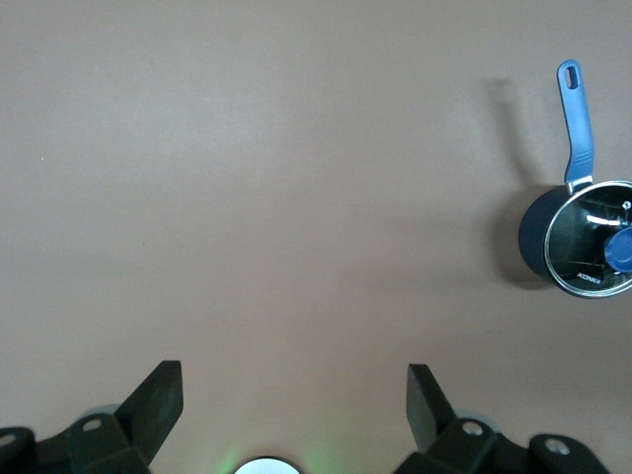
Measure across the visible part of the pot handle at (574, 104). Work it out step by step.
Physical span ~ 17.0 cm
Opposite edges: (571, 59), (581, 184)
Span in pixels = sqrt((581 - 571)**2 + (184 - 59)**2) = 125 px
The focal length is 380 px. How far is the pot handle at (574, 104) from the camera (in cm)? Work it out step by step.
Depth = focal length * physical span / span in pixels = 380 * 17.0 / 125 = 51.7 cm
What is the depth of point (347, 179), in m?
0.616
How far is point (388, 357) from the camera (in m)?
0.675
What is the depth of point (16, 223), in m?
0.631
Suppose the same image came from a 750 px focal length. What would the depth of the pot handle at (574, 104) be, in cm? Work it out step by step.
Depth = focal length * physical span / span in pixels = 750 * 17.0 / 125 = 102.0 cm
